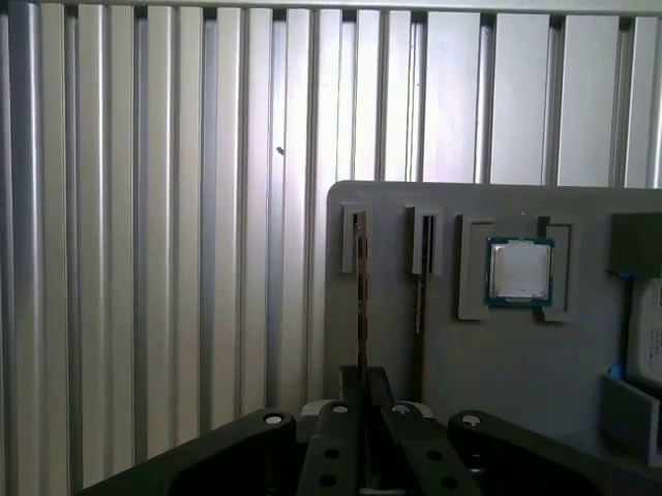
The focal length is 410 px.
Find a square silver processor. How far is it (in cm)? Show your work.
Location: (520, 262)
Opposite edges: (518, 300), (521, 240)
Apparent size = √((521 - 518)² + (300 - 240)²) = 60 px
True size ≈ 3.3 cm
Depth = focal length × true size / apparent size = 410 × 3.3 / 60 = 22.6 cm
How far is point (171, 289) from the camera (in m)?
0.239
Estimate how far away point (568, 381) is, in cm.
23.4
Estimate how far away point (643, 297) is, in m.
0.216
